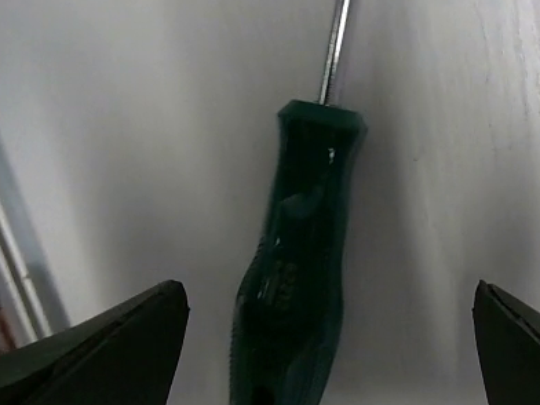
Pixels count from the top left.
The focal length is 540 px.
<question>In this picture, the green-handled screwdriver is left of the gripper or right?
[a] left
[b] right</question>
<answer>a</answer>
